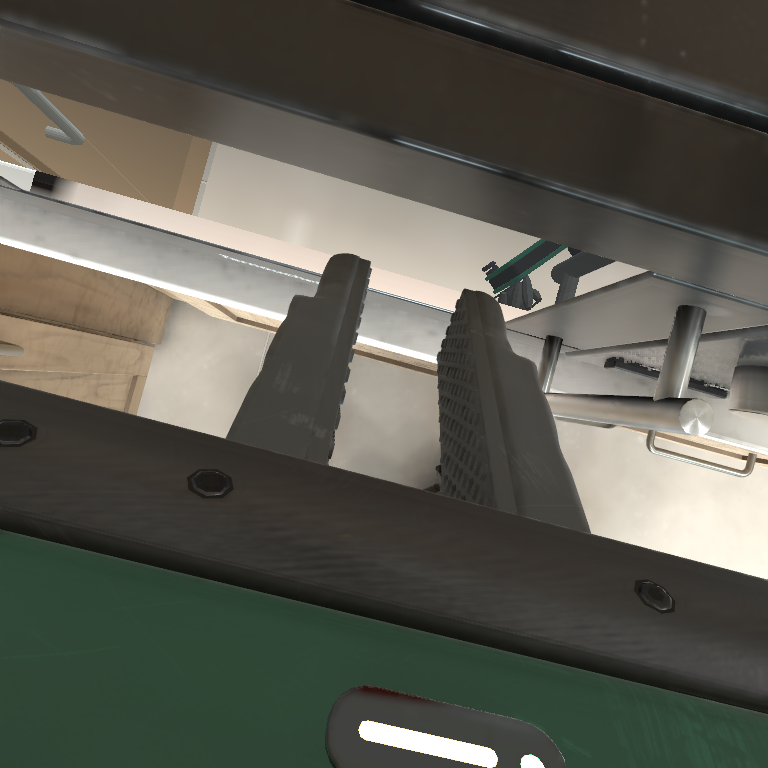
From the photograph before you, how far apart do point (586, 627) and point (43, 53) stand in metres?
0.169

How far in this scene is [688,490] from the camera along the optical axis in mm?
1410

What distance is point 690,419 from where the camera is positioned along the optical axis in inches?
8.08

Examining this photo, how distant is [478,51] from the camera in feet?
0.497

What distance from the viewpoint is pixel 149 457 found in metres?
0.069

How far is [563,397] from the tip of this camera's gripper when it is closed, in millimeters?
152

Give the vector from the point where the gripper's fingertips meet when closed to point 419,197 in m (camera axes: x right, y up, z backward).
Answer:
(0.004, 0.033, -0.001)

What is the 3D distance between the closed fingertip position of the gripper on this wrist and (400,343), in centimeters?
25.5

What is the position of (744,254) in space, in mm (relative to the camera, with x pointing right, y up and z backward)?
(90, 32, -162)

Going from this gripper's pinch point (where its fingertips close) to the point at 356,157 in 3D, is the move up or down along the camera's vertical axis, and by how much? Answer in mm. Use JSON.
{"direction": "up", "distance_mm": 38}

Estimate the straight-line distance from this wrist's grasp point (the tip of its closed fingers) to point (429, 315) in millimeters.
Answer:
229

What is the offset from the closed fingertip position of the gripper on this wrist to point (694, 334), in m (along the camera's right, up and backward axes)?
(0.099, -0.003, -0.037)

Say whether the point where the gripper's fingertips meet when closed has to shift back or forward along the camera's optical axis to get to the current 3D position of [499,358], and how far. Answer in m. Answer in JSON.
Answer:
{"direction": "back", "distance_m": 0.042}

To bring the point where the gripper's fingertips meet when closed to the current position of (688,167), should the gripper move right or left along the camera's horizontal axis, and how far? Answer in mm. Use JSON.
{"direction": "right", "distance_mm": 67}

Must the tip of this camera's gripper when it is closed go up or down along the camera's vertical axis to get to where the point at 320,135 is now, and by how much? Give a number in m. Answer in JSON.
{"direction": "up", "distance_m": 0.040}

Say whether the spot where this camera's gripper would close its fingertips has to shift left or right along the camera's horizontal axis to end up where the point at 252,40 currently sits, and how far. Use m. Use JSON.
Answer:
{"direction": "left", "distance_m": 0.036}

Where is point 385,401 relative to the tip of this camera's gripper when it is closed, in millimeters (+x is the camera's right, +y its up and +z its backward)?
(-3, -57, -1171)

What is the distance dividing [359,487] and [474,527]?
1.4 cm

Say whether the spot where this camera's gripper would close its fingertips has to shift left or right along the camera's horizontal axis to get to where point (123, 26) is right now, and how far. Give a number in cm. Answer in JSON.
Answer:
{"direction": "left", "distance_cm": 6.4}

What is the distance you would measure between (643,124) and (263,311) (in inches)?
12.30
